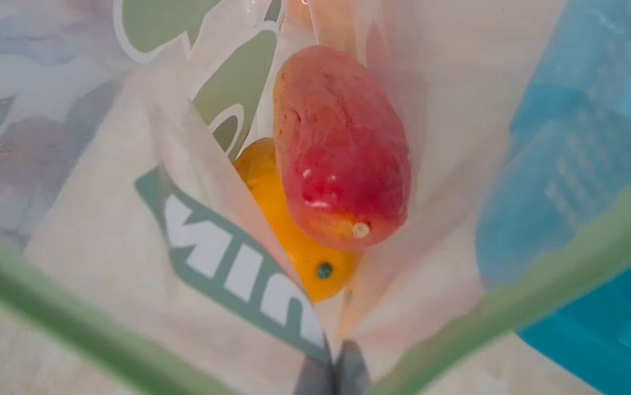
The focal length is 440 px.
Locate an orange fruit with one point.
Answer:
(299, 250)

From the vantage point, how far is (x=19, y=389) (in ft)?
1.47

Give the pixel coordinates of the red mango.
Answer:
(343,148)

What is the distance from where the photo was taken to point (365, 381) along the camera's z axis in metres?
0.09

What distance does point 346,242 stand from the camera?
152 mm

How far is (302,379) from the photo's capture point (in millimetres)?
90
